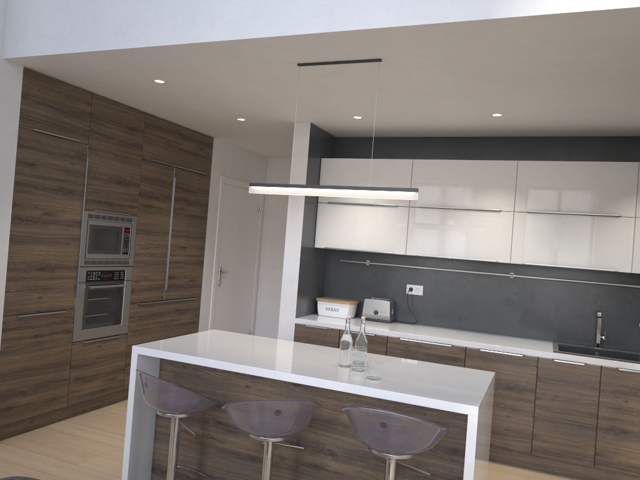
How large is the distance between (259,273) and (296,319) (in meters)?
2.26

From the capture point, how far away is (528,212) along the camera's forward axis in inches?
167

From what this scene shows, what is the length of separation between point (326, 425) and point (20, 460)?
2048 millimetres

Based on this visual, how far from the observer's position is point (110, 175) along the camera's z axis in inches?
175

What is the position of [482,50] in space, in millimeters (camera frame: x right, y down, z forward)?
(804, -938, 2749)

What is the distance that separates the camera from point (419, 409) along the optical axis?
8.61 feet

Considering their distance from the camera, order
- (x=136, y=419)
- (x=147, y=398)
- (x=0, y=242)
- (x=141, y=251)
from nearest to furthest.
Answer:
(x=147, y=398) < (x=136, y=419) < (x=0, y=242) < (x=141, y=251)

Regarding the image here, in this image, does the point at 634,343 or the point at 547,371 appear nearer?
the point at 547,371

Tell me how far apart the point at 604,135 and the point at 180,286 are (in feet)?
12.9

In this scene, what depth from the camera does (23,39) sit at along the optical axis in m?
3.45

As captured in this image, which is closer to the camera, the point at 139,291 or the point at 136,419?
the point at 136,419

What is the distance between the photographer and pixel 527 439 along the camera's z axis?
3920mm

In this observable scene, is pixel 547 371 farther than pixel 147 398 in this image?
Yes

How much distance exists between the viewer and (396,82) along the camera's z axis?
3.38 metres

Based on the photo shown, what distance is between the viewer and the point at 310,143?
15.4 feet

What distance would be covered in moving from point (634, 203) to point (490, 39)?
211cm

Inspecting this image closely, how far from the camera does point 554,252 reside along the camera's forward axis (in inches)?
164

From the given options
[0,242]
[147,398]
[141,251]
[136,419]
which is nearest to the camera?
[147,398]

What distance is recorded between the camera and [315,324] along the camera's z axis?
4.57m

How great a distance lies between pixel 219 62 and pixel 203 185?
2.49 m

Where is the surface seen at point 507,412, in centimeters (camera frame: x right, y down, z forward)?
(134, 124, 398)

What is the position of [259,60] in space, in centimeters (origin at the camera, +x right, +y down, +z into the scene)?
(-35, -102, 316)

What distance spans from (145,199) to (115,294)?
625 centimetres
